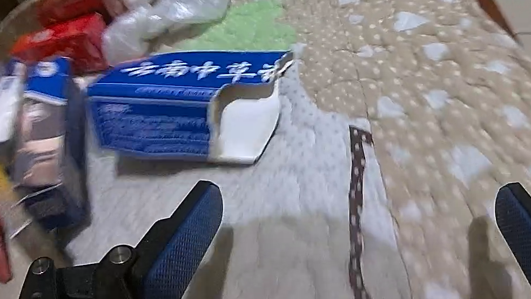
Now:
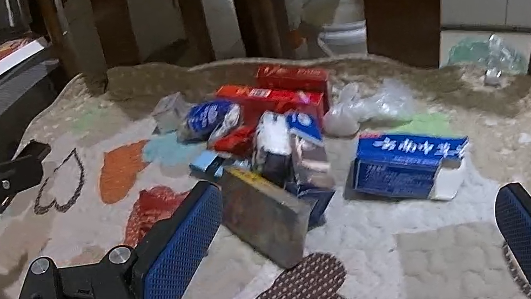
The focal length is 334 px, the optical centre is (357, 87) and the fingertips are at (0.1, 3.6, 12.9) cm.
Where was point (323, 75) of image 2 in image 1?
out of view
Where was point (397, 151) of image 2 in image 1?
[152, 78]
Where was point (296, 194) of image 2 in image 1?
[19, 200]
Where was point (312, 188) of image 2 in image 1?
[31, 190]
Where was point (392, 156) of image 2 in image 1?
[138, 86]
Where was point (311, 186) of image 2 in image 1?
[29, 186]
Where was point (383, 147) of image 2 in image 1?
[134, 76]
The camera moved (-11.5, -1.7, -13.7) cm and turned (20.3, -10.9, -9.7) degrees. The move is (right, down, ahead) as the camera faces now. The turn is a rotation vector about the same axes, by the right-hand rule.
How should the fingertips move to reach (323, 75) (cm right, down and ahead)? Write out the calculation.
Same point in image 1: out of view, so can't triangulate
Depth by eye ≈ 38.7 cm
Right of the camera = (x − centre x) × depth ÷ focal length = (323 − 357) × 38.7 ÷ 334 = -3.9 cm
Down from the camera = (y − centre y) × depth ÷ focal length = (75 − 87) × 38.7 ÷ 334 = -1.4 cm
From the fingertips = (right, down, depth) − fingertips = (-3.9, -1.4, 38.7) − (0.1, 3.6, 12.9) = (-4.0, -5.0, 25.8) cm
Would closing now pinch that exact spot? no
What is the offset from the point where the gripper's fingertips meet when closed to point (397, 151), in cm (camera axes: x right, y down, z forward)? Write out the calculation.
Same point in image 1: (152, 78)
Lens distortion: too large to triangulate
Depth by eye ≈ 28.6 cm
Right of the camera = (x − centre x) × depth ÷ focal length = (397 − 357) × 28.6 ÷ 334 = 3.4 cm
Down from the camera = (y − centre y) × depth ÷ focal length = (151 − 87) × 28.6 ÷ 334 = 5.5 cm
From the fingertips = (right, down, depth) − fingertips = (3.4, 5.5, 28.6) − (0.1, 3.6, 12.9) = (3.3, 1.9, 15.7) cm
Would closing now pinch that exact spot? no
